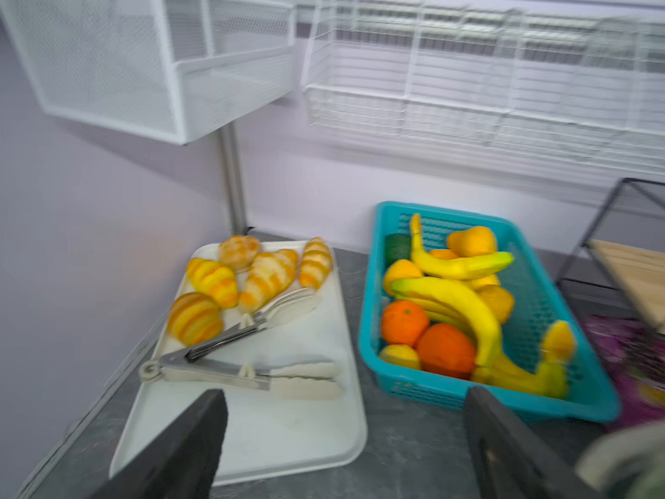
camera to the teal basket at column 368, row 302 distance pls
Approx. 0.352 meters

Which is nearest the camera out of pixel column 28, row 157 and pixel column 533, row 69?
Pixel column 28, row 157

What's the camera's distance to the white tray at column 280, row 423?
Approx. 0.340 meters

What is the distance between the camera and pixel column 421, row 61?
Approx. 0.411 meters

